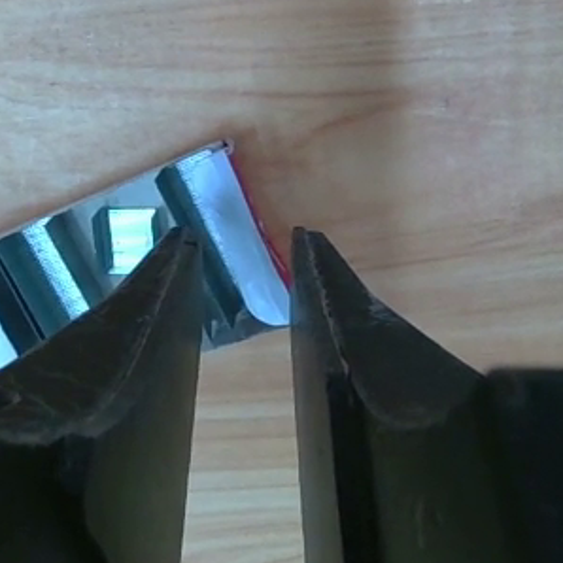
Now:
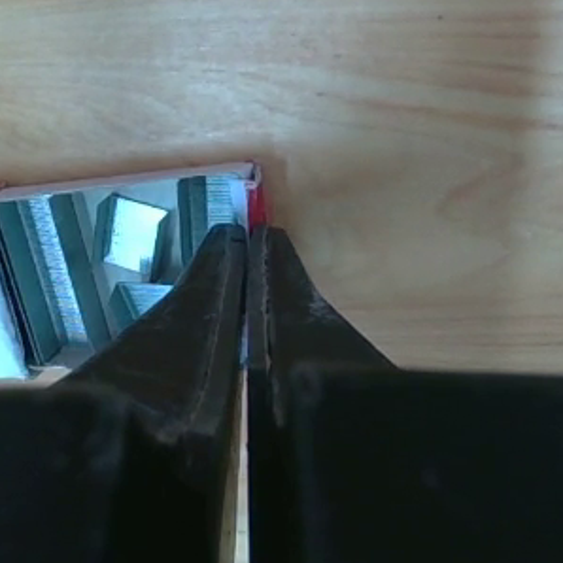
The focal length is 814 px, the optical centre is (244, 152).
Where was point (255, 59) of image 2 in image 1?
out of view
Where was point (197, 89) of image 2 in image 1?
out of view
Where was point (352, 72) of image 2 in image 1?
[78, 63]
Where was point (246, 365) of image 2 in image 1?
on the gripper
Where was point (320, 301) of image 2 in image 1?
on the gripper
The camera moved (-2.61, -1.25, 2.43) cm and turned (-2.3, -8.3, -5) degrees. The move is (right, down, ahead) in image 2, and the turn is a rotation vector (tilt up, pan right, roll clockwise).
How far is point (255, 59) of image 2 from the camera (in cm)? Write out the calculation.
Match in image 1: out of view, so can't triangulate
Estimated depth ≈ 14.3 cm
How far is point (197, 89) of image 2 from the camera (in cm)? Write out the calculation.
Match in image 1: out of view, so can't triangulate
Estimated depth ≈ 14.7 cm
